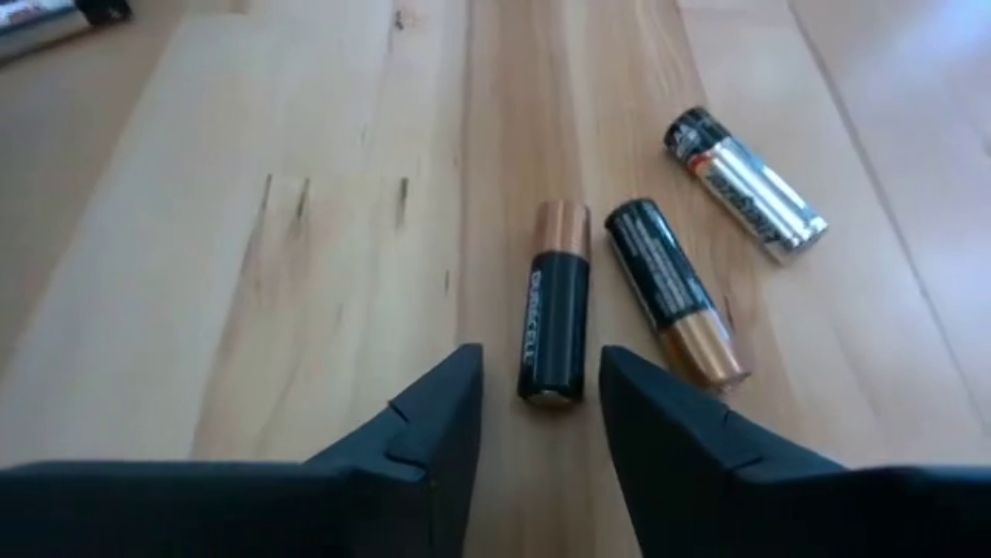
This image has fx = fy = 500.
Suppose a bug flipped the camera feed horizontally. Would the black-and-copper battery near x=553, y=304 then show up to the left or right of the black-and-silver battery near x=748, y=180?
Right

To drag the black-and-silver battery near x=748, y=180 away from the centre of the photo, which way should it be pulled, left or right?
Right

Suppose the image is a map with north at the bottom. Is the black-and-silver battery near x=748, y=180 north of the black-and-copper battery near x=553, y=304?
No

